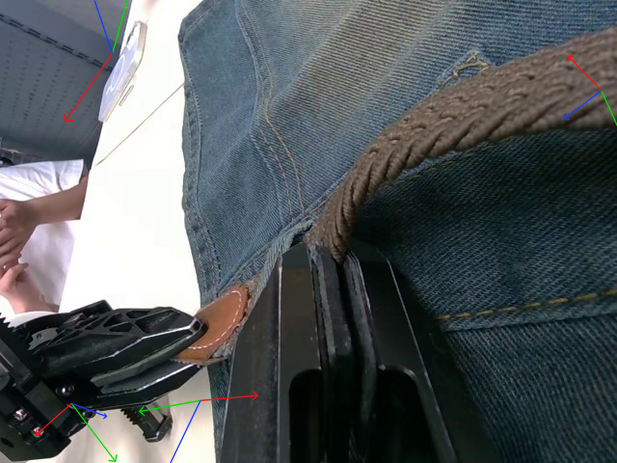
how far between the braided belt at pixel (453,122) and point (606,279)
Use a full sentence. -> As the crow flies, the braided belt at pixel (453,122) to point (606,279) is 4.0cm.
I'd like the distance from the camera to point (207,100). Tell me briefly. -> The camera is separated from point (207,100) by 25.3cm.
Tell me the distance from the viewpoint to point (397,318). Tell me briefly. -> The distance between the lens and point (397,318) is 6.6cm.
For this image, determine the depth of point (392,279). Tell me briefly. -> Point (392,279) sits 7.6cm from the camera.
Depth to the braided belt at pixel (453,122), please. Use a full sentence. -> In camera coordinates, the braided belt at pixel (453,122) has a depth of 7.3cm.
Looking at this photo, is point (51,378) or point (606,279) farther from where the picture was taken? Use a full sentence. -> Looking at point (51,378) and point (606,279), the one further back is point (51,378).
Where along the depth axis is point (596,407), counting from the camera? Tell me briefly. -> By my estimate, point (596,407) is 6.4cm from the camera.
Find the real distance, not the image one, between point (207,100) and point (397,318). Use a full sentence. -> The segment joining point (207,100) and point (397,318) has a length of 22.8cm.
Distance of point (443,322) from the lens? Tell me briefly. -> Looking through the camera, point (443,322) is about 8.1cm away.
